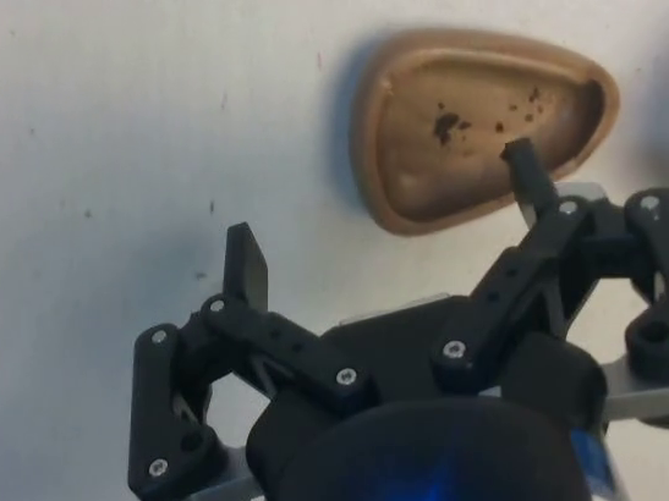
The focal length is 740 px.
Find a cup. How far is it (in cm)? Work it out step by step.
Location: (473, 125)
Edges: (352, 131), (609, 131)
Span in the image = 609 - 352 = 257 px
True span ≈ 9.8 cm
Distance = focal length · true span / span in the image = 740 · 9.8 / 257 = 28.2 cm
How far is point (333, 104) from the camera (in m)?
0.277
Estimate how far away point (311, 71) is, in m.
0.270
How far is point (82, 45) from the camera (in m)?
0.259
